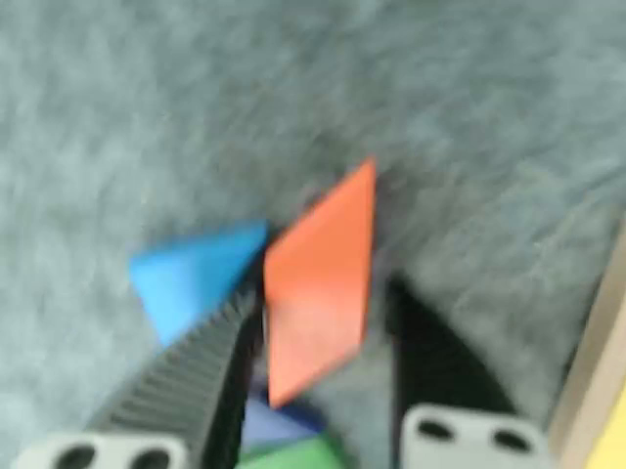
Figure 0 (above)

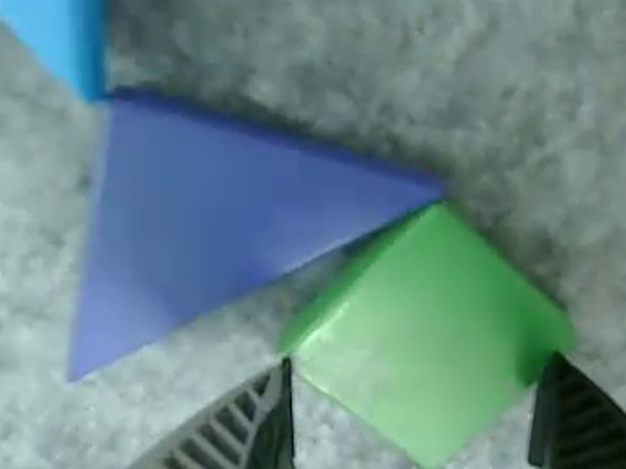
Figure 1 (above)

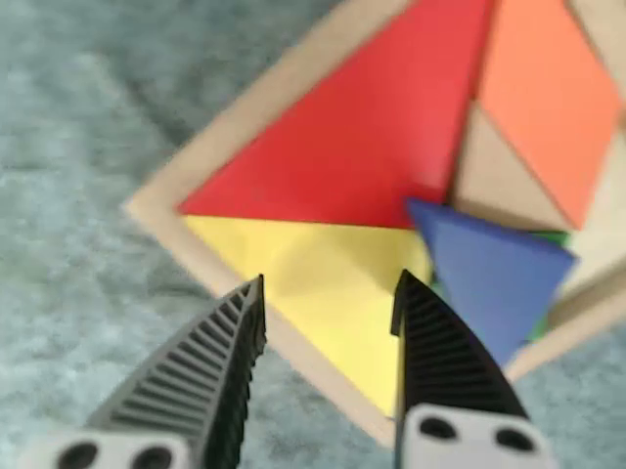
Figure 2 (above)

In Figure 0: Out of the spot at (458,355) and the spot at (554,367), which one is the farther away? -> The spot at (554,367).
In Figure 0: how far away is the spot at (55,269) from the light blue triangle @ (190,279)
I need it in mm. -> About 38 millimetres, straight-line.
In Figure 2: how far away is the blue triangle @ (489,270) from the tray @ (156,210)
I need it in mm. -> It comes to 82 millimetres.
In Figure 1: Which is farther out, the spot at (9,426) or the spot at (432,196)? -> The spot at (9,426), it's more distant.
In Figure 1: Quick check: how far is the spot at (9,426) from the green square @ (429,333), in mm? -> Approximately 76 millimetres.
